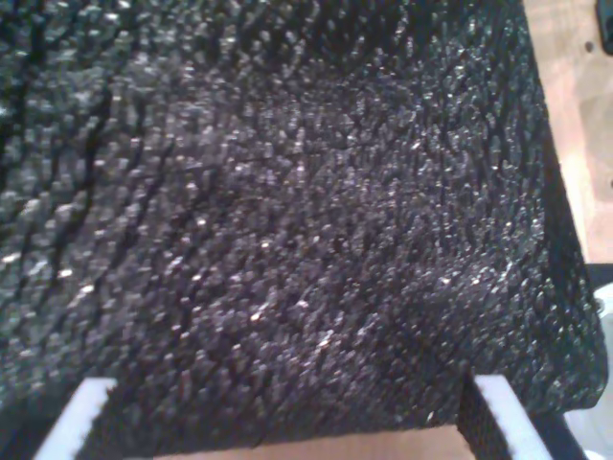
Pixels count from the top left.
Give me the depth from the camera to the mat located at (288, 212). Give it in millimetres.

226

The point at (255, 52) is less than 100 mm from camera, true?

no

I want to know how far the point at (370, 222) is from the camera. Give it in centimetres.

23.4

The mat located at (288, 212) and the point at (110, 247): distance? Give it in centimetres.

6.6

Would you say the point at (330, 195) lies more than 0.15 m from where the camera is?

yes

